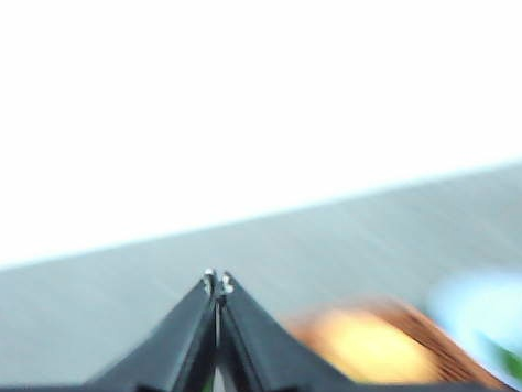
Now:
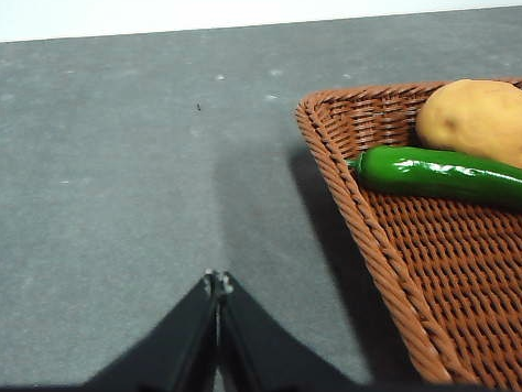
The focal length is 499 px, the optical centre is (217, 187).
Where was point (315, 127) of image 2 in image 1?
hidden
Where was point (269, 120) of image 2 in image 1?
hidden
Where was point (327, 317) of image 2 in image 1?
out of view
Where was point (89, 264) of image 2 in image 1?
out of view
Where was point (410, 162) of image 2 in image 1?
hidden
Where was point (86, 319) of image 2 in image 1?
out of view
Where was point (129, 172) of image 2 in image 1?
out of view
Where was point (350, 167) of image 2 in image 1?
hidden
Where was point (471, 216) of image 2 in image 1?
out of view
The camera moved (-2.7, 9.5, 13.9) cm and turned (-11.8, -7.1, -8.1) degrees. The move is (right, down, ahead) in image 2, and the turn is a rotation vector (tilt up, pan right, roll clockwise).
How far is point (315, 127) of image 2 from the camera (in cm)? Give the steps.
Same point in image 1: hidden, so can't triangulate
Depth by eye ≈ 33.5 cm
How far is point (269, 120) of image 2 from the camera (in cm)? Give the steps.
Same point in image 1: hidden, so can't triangulate
Depth by eye ≈ 47.6 cm
